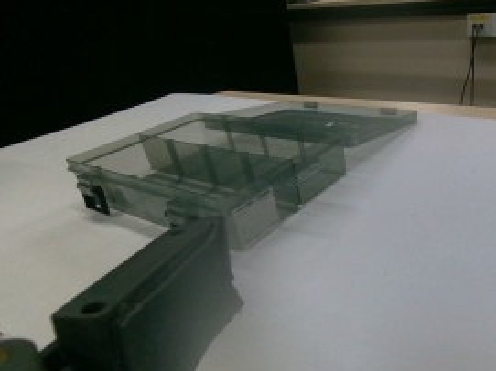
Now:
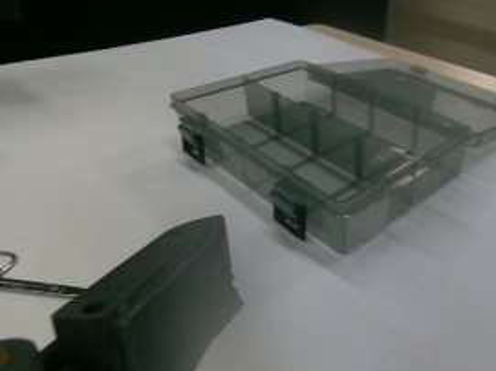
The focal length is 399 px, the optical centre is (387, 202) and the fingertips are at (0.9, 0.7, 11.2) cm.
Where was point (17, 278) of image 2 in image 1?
out of view
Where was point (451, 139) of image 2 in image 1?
[328, 142]
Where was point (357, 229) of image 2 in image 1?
[248, 225]
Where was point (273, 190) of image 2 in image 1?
[167, 210]
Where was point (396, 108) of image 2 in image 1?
[282, 132]
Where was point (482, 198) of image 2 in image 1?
[367, 185]
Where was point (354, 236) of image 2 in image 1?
[246, 232]
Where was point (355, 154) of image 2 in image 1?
[246, 171]
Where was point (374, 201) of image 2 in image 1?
[259, 198]
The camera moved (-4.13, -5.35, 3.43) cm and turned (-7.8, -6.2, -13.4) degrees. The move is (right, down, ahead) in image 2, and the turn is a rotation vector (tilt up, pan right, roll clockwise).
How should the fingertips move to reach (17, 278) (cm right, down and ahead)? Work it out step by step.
Same point in image 1: out of view, so can't triangulate
Depth ≈ 20.9 cm
Right of the camera ≈ -19.6 cm
Down from the camera ≈ 4.1 cm
From the fingertips = (right, down, depth) - fingertips = (-19.6, 4.1, 20.9) - (0.9, 0.7, 11.2) = (-20.5, 3.4, 9.7) cm
Is that point where the fingertips would close? no
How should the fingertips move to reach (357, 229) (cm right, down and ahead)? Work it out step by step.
Same point in image 1: (248, 225)
Lens distortion: small
With the camera's turn undone = (248, 225) rotated by (7.8, 6.2, 13.4) degrees = (299, 144)
Parallax in y = 144 - 229 = -85 px
Pixels from centre = 144 - 202 = -58 px
Depth = (focal length × move down - pixels from centre × move ahead) / parallax = (399 × (-5.35) - (-58) × 3.43) / (-85) = (-2134.65 - (-198.94)) / (-85) = -1935.71 / (-85) = 22.8 cm
Right of the camera = (x - centre x) × depth / focal length = (357 - 387) × 22.8 / 399 = -1.7 cm
Down from the camera = (y - centre y) × depth / focal length = (229 - 202) × 22.8 / 399 = 1.5 cm
From the fingertips = (right, down, depth) - fingertips = (-1.7, 1.5, 22.8) - (0.9, 0.7, 11.2) = (-2.6, 0.8, 11.6) cm
Is that point where the fingertips would close? no
